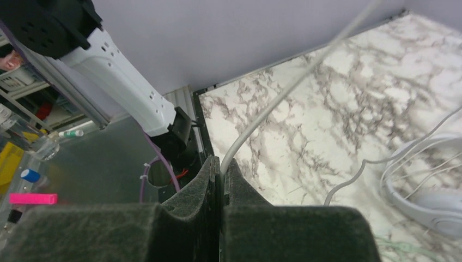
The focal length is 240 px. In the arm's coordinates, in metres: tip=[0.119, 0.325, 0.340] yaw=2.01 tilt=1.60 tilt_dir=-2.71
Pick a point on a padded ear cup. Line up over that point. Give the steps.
Padded ear cup: pixel (442, 199)
Spot straight below the gripper: below the picture
Gap right in the picture ≈ 0.249 m
Gap up in the picture ≈ 0.062 m
Picture right, in the arm's axes = (cos(yaw), sin(yaw)) = (cos(2.01), sin(2.01)) = (-0.425, 0.905)
Picture up, in the arm's axes = (-sin(yaw), cos(yaw)) = (-0.905, -0.425)
Move = gap right × picture right + gap up × picture up = 0.249 × (-0.425, 0.905) + 0.062 × (-0.905, -0.425) = (-0.162, 0.199) m
Target = tip + move = (0.119, 0.325) + (-0.162, 0.199) = (-0.043, 0.524) m
Length of the move = √((-0.162)² + 0.199²) = 0.257 m
Already lined up (within 0.02 m)? 0.257 ≥ 0.02, so no
